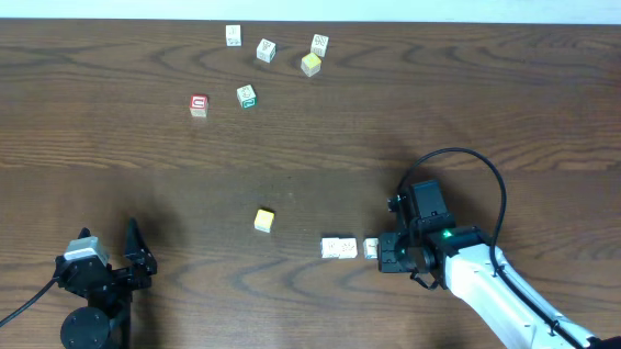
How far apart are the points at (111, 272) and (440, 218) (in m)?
0.457
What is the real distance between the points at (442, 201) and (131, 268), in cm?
43.5
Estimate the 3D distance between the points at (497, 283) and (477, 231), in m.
0.103
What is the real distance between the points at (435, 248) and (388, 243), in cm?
17.6
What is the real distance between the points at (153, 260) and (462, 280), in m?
0.426
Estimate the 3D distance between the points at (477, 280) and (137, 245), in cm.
44.0
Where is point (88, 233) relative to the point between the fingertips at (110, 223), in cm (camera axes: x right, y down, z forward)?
-3.4, 1.5, 0.3
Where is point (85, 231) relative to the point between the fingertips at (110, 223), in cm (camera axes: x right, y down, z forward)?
-3.6, 1.1, -0.6
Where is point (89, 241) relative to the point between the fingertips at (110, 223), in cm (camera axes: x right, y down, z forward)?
-3.2, 2.8, 0.2
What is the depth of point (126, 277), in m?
0.685
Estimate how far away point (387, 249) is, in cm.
79.8
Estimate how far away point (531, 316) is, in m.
0.489
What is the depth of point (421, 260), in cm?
64.0
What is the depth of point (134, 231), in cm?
72.5
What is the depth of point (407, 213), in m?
0.714
